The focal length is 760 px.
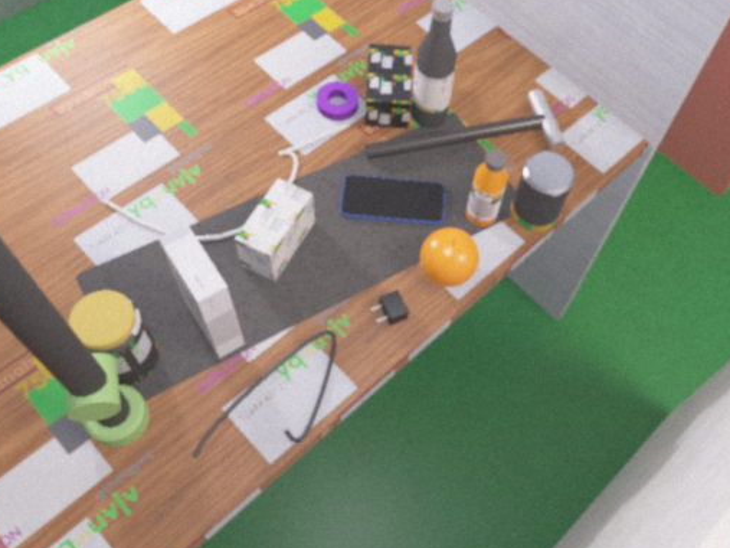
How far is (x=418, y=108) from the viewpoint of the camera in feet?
3.935

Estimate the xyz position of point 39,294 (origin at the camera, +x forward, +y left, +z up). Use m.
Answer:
(0.694, 0.280, -0.017)

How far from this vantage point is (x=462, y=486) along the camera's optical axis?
1643 mm

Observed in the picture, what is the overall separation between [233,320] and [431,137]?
43.5 centimetres

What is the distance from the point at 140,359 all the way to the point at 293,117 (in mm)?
467

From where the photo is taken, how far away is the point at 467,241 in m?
1.044

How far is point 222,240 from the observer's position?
3.686ft

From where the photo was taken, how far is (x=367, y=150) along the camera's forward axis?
1.174 metres

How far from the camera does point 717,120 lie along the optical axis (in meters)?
1.852

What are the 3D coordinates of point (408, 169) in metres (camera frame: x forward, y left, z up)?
(1.188, -0.068, 0.164)

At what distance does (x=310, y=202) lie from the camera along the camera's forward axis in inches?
42.65

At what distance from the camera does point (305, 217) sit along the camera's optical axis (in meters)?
1.094
